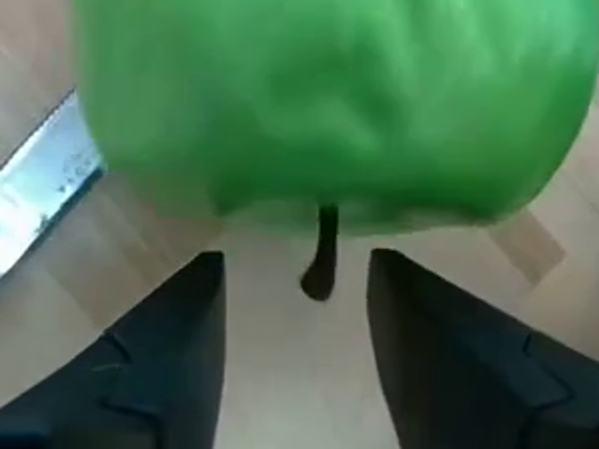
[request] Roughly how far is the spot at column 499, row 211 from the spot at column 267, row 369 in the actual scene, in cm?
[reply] Roughly 7.3cm.
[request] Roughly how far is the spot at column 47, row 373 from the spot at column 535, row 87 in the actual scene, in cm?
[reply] Roughly 10.8cm.
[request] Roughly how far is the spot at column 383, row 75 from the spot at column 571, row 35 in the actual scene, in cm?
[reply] Roughly 2.5cm.
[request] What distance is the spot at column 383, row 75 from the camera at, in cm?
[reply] Estimated at 7.1cm.
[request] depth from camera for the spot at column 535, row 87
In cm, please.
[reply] 7.7cm, roughly.
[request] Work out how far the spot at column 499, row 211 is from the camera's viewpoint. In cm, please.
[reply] Its depth is about 8.5cm.
